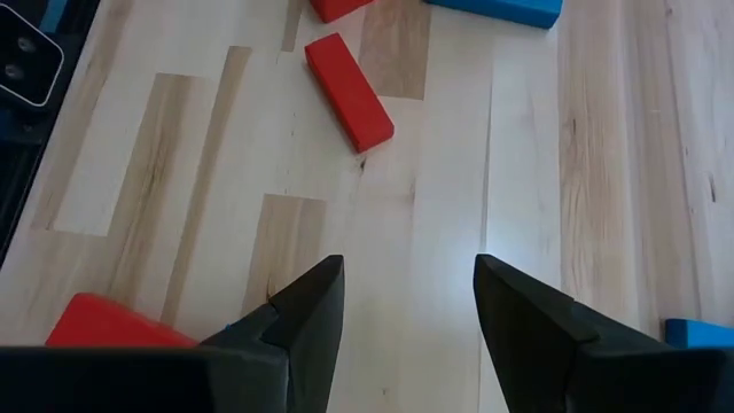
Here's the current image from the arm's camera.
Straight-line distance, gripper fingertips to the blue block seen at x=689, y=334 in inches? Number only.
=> 7.0
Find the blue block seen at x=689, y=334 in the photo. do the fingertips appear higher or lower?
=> higher
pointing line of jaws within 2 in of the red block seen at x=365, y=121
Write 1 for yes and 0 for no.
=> 1
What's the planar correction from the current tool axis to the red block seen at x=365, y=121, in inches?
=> left 0.6, then up 1.1
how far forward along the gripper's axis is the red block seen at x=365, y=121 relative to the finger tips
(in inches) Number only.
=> 5.0
